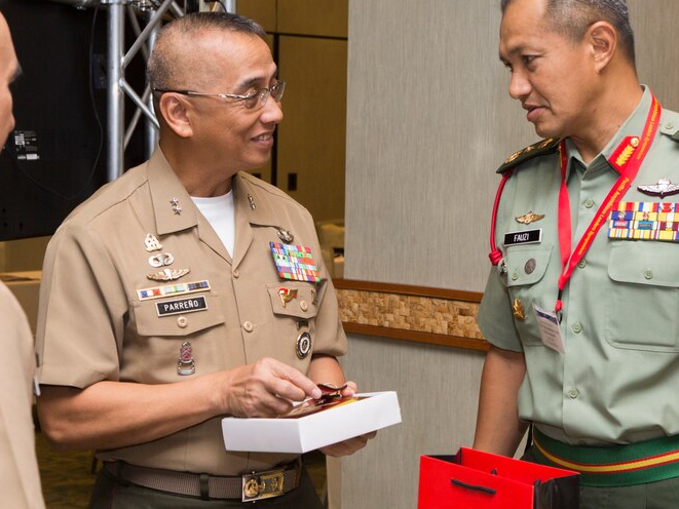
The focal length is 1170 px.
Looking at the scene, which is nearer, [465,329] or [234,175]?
[234,175]

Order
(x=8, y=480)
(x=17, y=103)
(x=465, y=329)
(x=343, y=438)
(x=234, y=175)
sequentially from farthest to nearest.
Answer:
(x=465, y=329)
(x=17, y=103)
(x=234, y=175)
(x=343, y=438)
(x=8, y=480)

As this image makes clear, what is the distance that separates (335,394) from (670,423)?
1.75 feet

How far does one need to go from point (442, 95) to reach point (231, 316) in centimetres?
170

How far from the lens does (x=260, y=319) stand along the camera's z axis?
81.2 inches

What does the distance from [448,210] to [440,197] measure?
50 millimetres

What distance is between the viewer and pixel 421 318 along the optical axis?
3618 mm

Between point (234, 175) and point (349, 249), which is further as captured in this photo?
point (349, 249)

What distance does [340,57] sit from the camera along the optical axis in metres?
9.31

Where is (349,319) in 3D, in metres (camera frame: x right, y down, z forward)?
(0.03, 0.21, 3.79)

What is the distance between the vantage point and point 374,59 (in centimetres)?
371

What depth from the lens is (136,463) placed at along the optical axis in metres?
1.98

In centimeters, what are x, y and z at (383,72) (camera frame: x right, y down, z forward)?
(14, -58, 369)

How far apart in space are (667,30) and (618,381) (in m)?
2.02

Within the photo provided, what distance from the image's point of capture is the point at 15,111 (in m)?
2.82

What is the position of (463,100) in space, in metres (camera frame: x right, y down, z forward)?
(0.37, -0.46, 3.50)

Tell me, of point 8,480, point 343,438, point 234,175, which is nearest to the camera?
point 8,480

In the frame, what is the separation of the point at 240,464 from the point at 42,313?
42 cm

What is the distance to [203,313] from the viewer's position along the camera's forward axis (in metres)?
1.99

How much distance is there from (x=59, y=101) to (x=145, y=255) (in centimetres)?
114

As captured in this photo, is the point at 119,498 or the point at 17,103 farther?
the point at 17,103

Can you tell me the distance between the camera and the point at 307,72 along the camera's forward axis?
29.8ft

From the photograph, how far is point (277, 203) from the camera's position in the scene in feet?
7.34
